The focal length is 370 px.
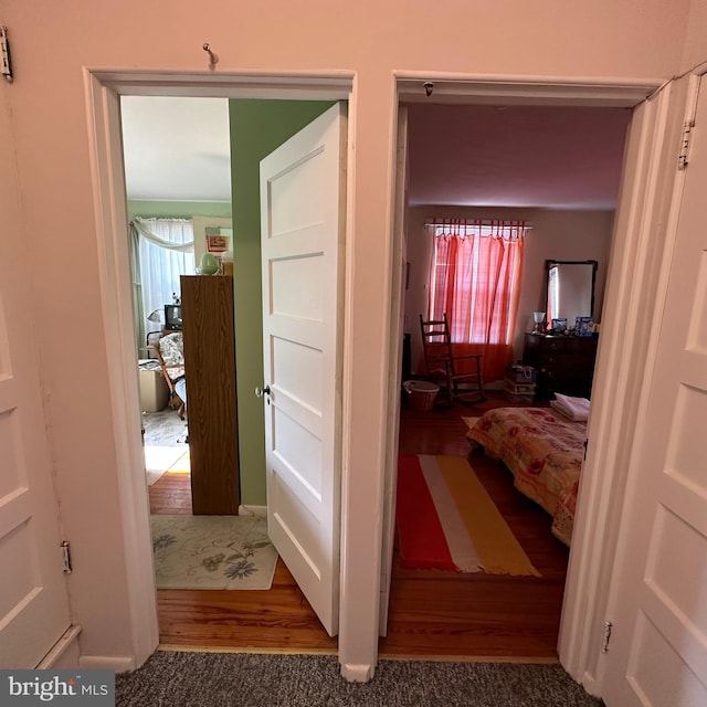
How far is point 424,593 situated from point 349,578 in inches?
26.2

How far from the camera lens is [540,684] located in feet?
4.47

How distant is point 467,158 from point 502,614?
9.90ft

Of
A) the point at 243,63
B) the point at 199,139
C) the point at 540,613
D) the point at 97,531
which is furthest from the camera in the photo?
the point at 199,139

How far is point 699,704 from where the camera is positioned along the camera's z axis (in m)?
0.96

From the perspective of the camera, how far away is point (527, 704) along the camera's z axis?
1295mm

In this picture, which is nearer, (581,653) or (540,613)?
(581,653)

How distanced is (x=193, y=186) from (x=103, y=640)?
449 cm

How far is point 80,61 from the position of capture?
107cm

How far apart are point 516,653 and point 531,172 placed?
3444 millimetres

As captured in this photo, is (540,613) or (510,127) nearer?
(540,613)

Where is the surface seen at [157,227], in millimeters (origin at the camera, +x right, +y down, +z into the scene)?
(-2758, -1779, 5242)

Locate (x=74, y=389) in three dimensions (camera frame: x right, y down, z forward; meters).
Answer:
(-0.91, 0.12, 1.22)

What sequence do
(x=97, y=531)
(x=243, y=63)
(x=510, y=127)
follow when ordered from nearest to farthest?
(x=243, y=63)
(x=97, y=531)
(x=510, y=127)

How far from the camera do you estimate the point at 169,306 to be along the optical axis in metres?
4.95

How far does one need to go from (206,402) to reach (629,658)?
7.04 feet

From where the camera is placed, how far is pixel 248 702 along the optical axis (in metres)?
1.28

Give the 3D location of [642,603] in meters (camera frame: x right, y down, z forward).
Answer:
(0.89, 0.77, 1.15)

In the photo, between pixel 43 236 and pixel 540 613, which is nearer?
pixel 43 236

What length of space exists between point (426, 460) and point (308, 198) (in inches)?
95.3

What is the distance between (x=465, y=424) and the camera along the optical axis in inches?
160

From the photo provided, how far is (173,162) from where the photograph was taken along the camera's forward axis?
11.8ft

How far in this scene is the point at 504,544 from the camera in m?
2.11
